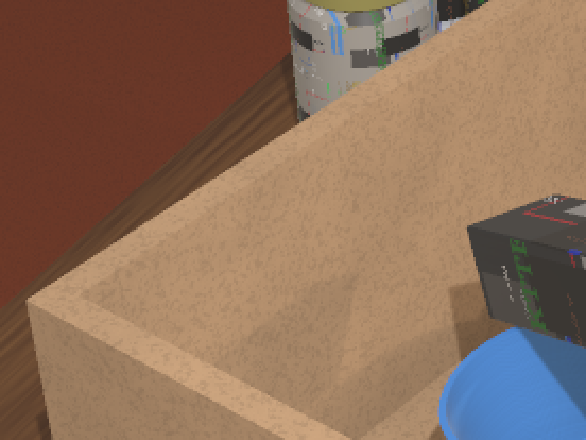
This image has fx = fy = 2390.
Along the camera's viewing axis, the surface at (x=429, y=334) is 109.5 cm out.
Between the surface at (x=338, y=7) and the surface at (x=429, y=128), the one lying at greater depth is the surface at (x=338, y=7).
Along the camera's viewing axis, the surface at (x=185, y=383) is 85.8 cm out.
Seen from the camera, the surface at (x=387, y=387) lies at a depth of 108.5 cm.
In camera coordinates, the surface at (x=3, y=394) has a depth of 114.1 cm.
